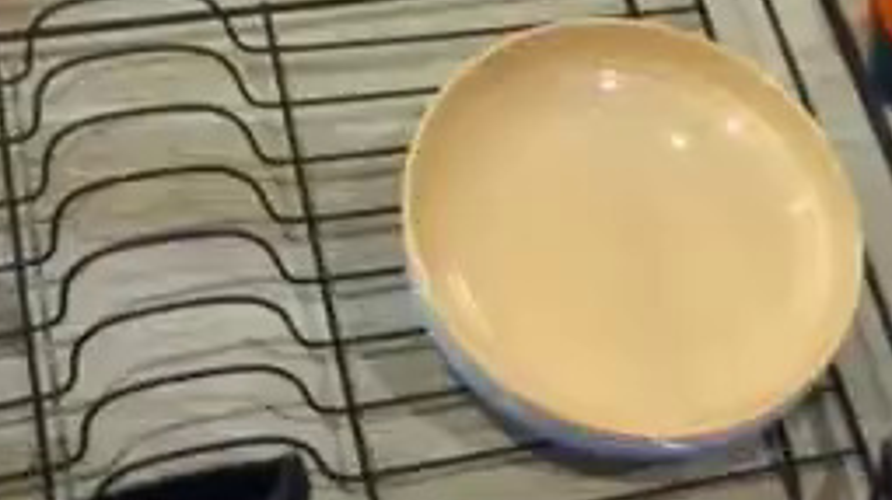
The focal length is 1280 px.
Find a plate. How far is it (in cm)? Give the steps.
Pixel: (634, 222)
Edge pixels: (407, 239), (858, 239)
Span in the image = 858 - 407 = 451 px
Physical span ≈ 17.2 cm
Distance = focal length × physical span / span in the image = 1280 × 17.2 / 451 = 48.8 cm
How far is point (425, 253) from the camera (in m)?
0.459
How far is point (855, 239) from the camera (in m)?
0.490
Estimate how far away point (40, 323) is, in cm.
48.3
